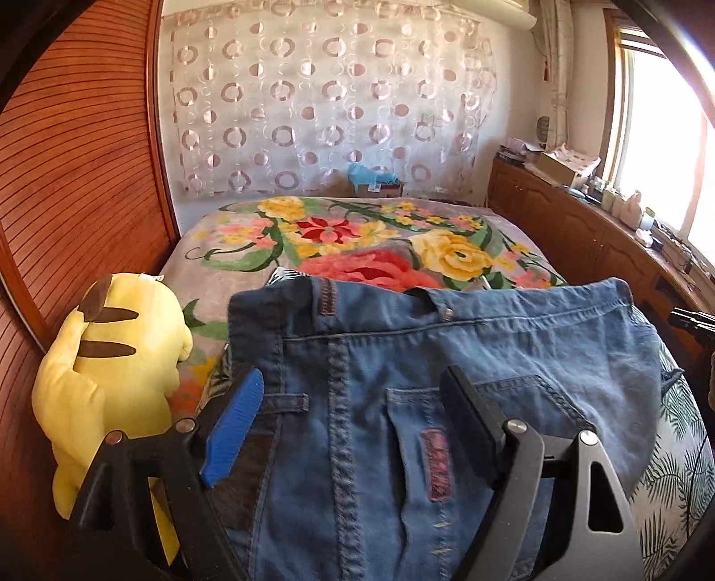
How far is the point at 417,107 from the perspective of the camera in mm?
1458

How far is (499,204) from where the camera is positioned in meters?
1.793

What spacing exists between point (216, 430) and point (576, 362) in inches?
12.08

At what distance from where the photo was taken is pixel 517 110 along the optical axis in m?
1.467

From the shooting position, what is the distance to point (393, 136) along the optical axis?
1.595 metres

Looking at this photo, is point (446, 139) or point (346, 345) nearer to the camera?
point (346, 345)

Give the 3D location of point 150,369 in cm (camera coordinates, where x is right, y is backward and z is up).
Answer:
(-29.8, -32.2, -10.3)

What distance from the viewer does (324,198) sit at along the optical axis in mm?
1159

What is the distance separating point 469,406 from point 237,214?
107.5 centimetres

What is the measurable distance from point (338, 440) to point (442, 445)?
0.216 ft

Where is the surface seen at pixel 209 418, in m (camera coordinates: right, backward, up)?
(-0.045, -0.075, -0.038)

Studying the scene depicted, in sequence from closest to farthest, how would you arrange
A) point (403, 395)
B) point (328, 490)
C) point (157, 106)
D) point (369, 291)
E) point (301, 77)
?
point (328, 490) → point (403, 395) → point (369, 291) → point (157, 106) → point (301, 77)

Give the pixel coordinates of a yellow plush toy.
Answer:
(112, 353)

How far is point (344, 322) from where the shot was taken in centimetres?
19.3

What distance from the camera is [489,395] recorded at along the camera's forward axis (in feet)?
0.558

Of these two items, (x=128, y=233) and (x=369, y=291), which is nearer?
(x=369, y=291)

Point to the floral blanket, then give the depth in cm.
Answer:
[358,237], 93.8 cm

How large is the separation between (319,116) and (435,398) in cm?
177.1

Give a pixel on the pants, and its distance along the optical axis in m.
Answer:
[469,358], 0.191 m

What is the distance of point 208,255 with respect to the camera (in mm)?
710
